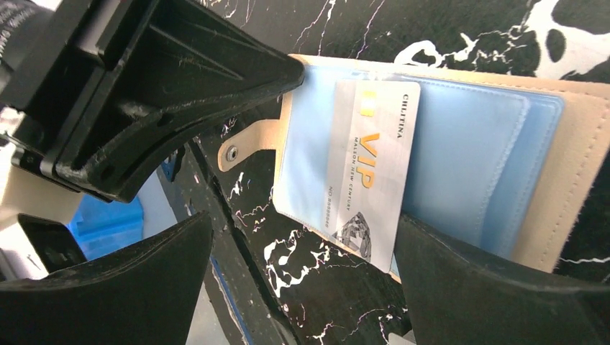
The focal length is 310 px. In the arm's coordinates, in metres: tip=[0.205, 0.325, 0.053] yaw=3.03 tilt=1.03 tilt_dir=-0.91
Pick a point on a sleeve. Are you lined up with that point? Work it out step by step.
Sleeve: pixel (468, 159)
Spot straight below the gripper: (343, 203)
Gap right in the image: about 0.063 m
Gap up in the image: about 0.031 m
Image right, in the arm's axes = (cos(yaw), sin(yaw)) = (cos(3.03), sin(3.03)) = (-0.994, 0.111)
Image up, in the arm's axes = (-sin(yaw), cos(yaw)) = (-0.111, -0.994)
Move = gap right * image right + gap up * image up = 0.063 * (-0.994, 0.111) + 0.031 * (-0.111, -0.994) = (-0.066, -0.024) m
Target = tip + move = (0.205, 0.325) + (-0.066, -0.024) = (0.139, 0.301) m
Distance to move = sqrt((-0.066)^2 + (-0.024)^2) = 0.070 m
Lined up (within 0.02 m)? 0.070 >= 0.02, so no
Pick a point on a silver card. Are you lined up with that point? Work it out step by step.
Silver card: pixel (370, 165)
Spot straight below the gripper: (343, 203)
Gap right in the image: about 0.018 m
Gap up in the image: about 0.023 m
Image right, in the arm's axes = (cos(yaw), sin(yaw)) = (cos(3.03), sin(3.03)) = (-0.994, 0.111)
Image up, in the arm's axes = (-sin(yaw), cos(yaw)) = (-0.111, -0.994)
Move = gap right * image right + gap up * image up = 0.018 * (-0.994, 0.111) + 0.023 * (-0.111, -0.994) = (-0.020, -0.021) m
Target = tip + move = (0.205, 0.325) + (-0.020, -0.021) = (0.185, 0.304) m
Distance to move = sqrt((-0.020)^2 + (-0.021)^2) = 0.029 m
Lined up (within 0.02 m)? 0.029 >= 0.02, so no
